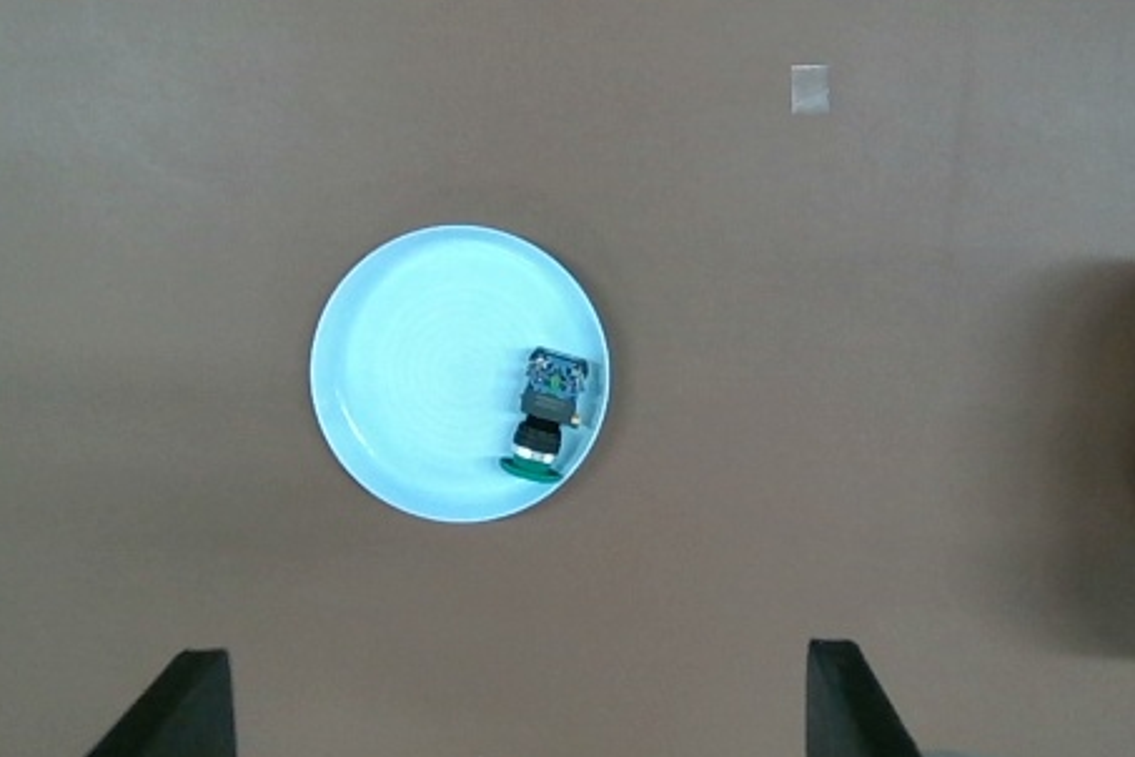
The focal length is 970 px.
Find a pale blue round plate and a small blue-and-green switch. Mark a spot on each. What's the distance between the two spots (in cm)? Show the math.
Pale blue round plate: at (392, 409), depth ≈ 61.3 cm
Small blue-and-green switch: at (549, 409), depth ≈ 58.4 cm
Difference across the image ≈ 10.1 cm
Depth difference = 61.3 - 58.4 = 2.9 cm
Straight-line distance = sqrt(difference across the image^2 + depth difference^2) = sqrt(10.1^2 + 2.9^2) = 10.5 cm
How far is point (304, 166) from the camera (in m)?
0.61
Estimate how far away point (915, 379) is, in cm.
61.0
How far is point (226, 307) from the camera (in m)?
0.61
